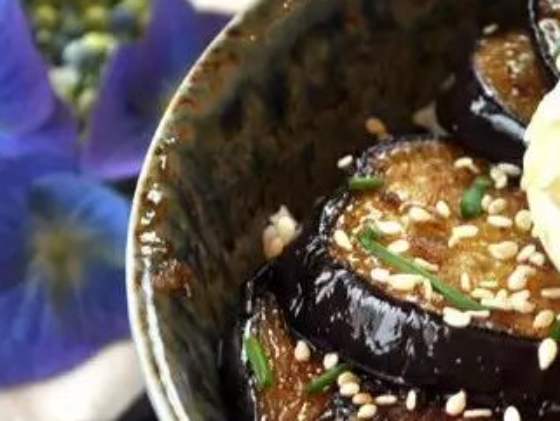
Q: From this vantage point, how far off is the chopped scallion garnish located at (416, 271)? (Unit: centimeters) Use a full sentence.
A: From where the picture was taken, the chopped scallion garnish located at (416, 271) is about 33.3 centimeters away.
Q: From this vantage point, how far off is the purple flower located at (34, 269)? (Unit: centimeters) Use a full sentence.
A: From where the picture was taken, the purple flower located at (34, 269) is about 42.3 centimeters away.
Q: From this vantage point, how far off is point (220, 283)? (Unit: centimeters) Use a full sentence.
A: From where the picture was taken, point (220, 283) is about 35.4 centimeters away.
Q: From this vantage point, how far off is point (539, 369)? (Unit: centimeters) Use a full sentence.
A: From where the picture was taken, point (539, 369) is about 31.7 centimeters away.
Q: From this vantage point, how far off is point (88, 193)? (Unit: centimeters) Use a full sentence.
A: From where the picture was taken, point (88, 193) is about 42.1 centimeters away.
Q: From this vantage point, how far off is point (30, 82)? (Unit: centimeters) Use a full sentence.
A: From where the picture was taken, point (30, 82) is about 43.3 centimeters away.
